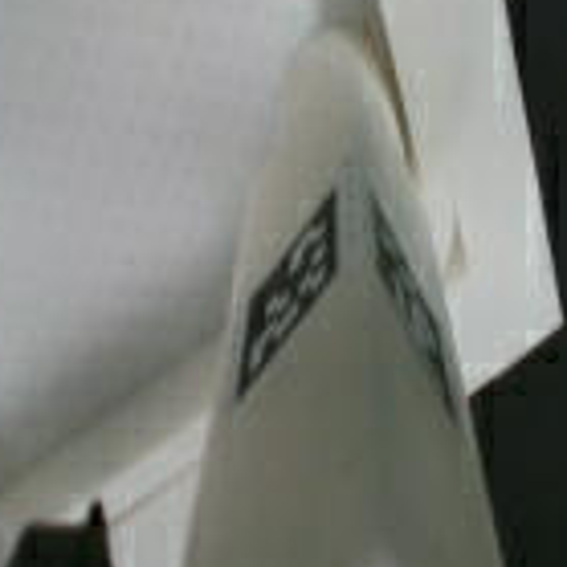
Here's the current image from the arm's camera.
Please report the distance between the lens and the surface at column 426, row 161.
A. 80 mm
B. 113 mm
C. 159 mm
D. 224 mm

C.

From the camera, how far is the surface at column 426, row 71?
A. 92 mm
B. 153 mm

B.

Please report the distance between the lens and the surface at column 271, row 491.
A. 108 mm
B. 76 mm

B.

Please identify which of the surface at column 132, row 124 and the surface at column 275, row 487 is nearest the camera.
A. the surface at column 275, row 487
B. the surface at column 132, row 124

A.

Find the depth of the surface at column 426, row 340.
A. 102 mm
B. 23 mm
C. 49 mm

A.

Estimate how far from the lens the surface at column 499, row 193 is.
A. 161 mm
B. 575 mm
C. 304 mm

A.

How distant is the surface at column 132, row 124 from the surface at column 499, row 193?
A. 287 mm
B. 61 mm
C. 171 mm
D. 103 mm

D.

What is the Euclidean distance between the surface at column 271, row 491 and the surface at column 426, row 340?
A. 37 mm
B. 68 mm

A.

